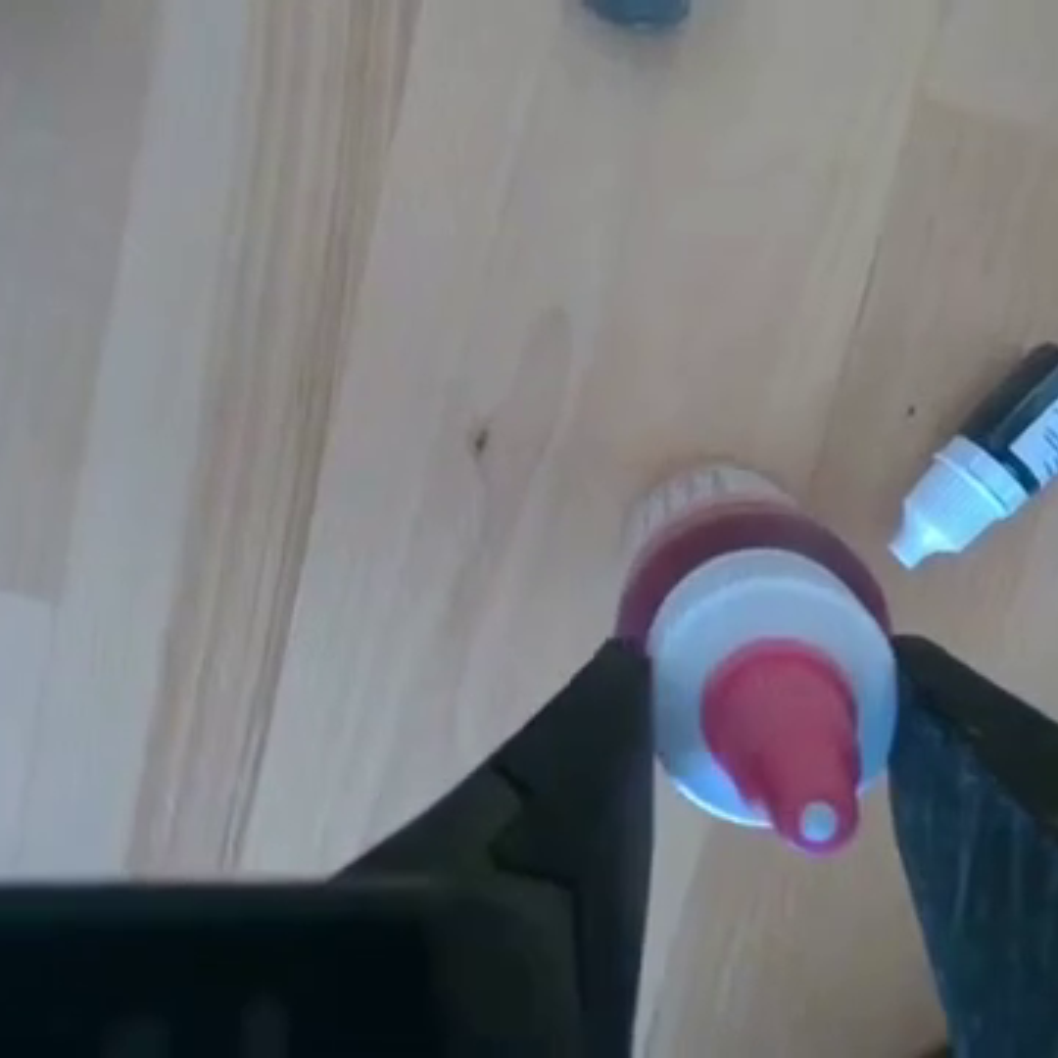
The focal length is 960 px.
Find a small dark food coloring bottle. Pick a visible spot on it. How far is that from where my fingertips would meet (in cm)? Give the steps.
Where the fingertips would meet: at (755, 689), depth ~ 10.9 cm
Small dark food coloring bottle: at (1053, 407), depth ~ 17.2 cm
Forward = object depth - fingertip depth = 17.2 - 10.9 = 6.3 cm
Right of the fingertips ~ 6.0 cm
Down from the fingertips ~ -4.0 cm
Total distance = sqrt(forward**2 + right**2 + down**2) = sqrt(6.3**2 + 6.0**2 + (-4.0)**2) = 9.6 cm
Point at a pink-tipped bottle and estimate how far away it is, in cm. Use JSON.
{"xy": [753, 603], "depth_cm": 9.5}
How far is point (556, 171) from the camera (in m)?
0.18
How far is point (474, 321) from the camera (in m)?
0.18
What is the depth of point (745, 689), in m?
0.09
